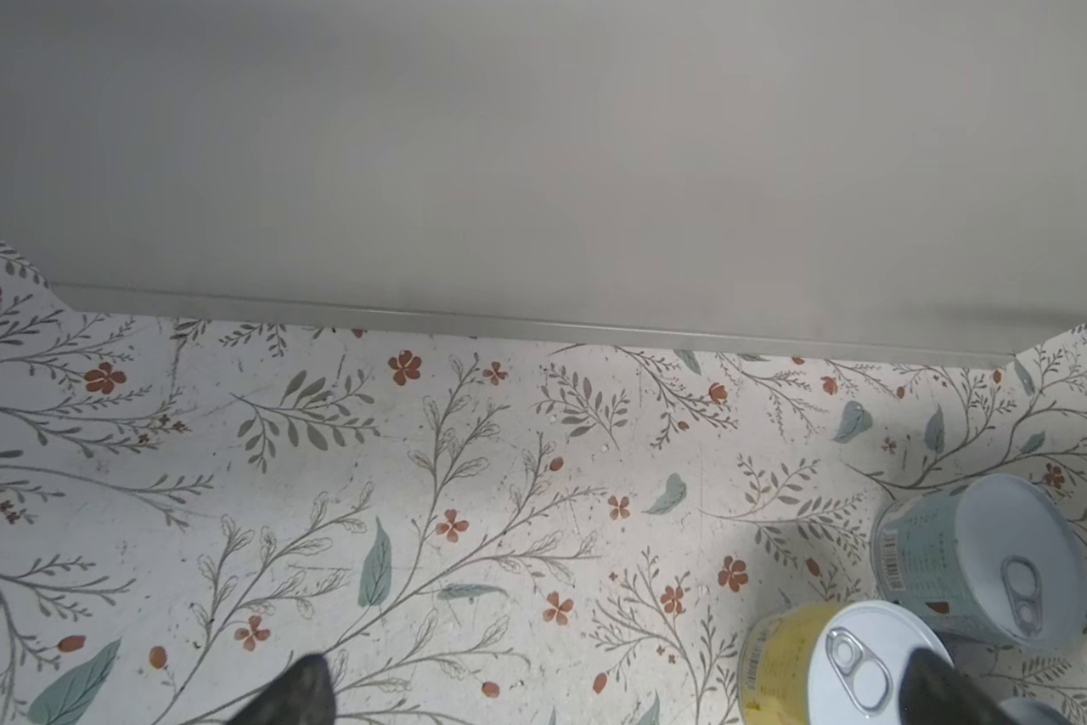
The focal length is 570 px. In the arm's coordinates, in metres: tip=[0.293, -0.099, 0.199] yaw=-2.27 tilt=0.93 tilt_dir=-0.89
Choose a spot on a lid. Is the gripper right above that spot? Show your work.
Lid: at (870, 637)
Where the gripper would land: (507, 661)
Error right in the image ≈ 0.148 m
Error up in the image ≈ 0.008 m
Image right, in the arm's axes = (cos(yaw), sin(yaw)) = (cos(-2.27), sin(-2.27)) = (-0.644, -0.765)
Image up, in the arm's axes = (-sin(yaw), cos(yaw)) = (0.765, -0.644)
Move = error right × image right + error up × image up = 0.148 × (-0.644, -0.765) + 0.008 × (0.765, -0.644) = (-0.089, -0.118) m
New position = tip + move = (0.293, -0.099) + (-0.089, -0.118) = (0.204, -0.217) m
Length of the move = √((-0.089)² + (-0.118)²) = 0.148 m
Lined up (within 0.02 m)? 0.148 ≥ 0.02, so no
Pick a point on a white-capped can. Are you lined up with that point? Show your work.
White-capped can: at (978, 559)
Where the gripper would land: (507, 661)
Error right in the image ≈ 0.213 m
Error up in the image ≈ 0.038 m
Image right, in the arm's axes = (cos(yaw), sin(yaw)) = (cos(-2.27), sin(-2.27)) = (-0.644, -0.765)
Image up, in the arm's axes = (-sin(yaw), cos(yaw)) = (0.765, -0.644)
Move = error right × image right + error up × image up = 0.213 × (-0.644, -0.765) + 0.038 × (0.765, -0.644) = (-0.108, -0.187) m
New position = tip + move = (0.293, -0.099) + (-0.108, -0.187) = (0.185, -0.286) m
Length of the move = √((-0.108)² + (-0.187)²) = 0.216 m
Lined up (within 0.02 m)? 0.216 ≥ 0.02, so no
